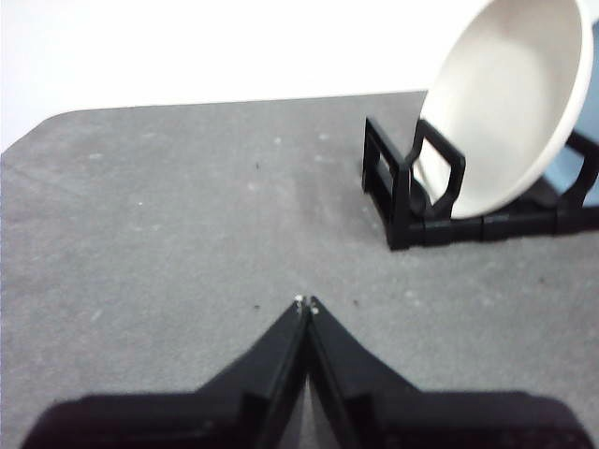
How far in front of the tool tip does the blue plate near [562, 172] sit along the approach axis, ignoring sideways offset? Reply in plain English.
Something like 29.5 centimetres.
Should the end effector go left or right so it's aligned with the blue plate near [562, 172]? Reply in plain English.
The answer is right.
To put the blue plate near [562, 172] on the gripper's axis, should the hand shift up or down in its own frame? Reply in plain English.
The gripper should go down.
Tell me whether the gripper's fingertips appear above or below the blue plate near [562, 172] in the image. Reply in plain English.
The gripper's fingertips appear below the blue plate near [562, 172] in the image.
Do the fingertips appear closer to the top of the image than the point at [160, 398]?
Yes.
